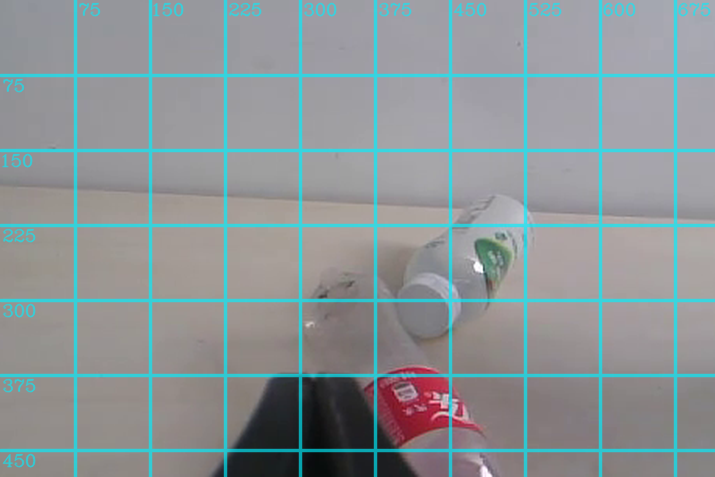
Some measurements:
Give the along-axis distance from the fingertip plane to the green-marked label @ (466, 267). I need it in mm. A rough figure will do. 388
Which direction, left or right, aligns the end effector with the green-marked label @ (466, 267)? right
